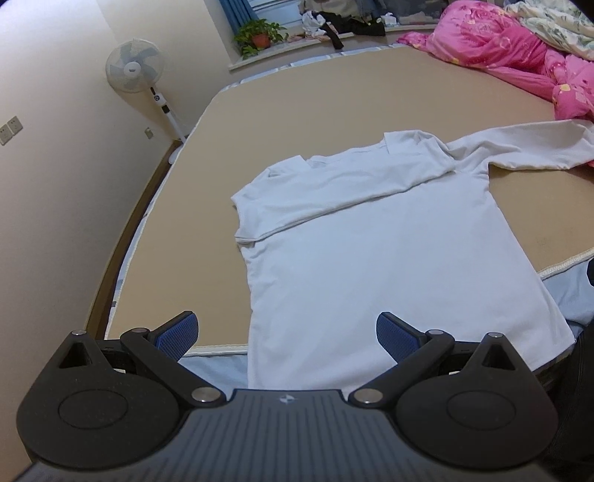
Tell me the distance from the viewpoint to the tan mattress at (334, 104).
~84.6 centimetres.

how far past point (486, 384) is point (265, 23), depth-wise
~176.8 centimetres.

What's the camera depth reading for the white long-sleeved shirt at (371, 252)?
~42.8 centimetres.

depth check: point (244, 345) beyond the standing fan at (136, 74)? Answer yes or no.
No.

